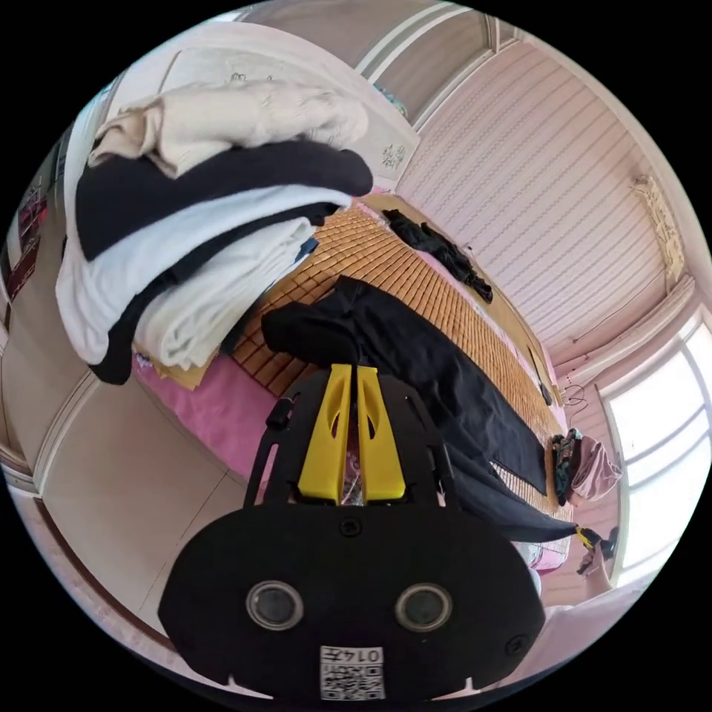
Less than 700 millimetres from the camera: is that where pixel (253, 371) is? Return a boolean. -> true
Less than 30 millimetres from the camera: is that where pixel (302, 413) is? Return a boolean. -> false
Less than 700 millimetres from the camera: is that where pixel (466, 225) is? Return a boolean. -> false
